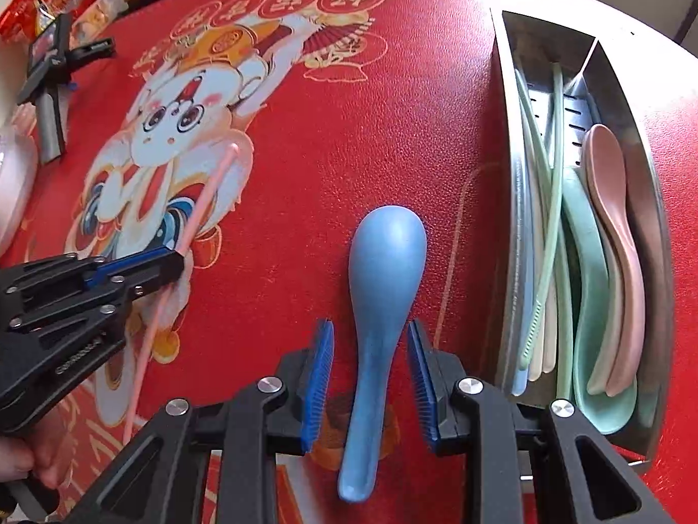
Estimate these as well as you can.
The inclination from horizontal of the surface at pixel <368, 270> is 20°.
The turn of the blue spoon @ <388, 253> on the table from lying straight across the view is 86°.
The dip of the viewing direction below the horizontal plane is 72°.
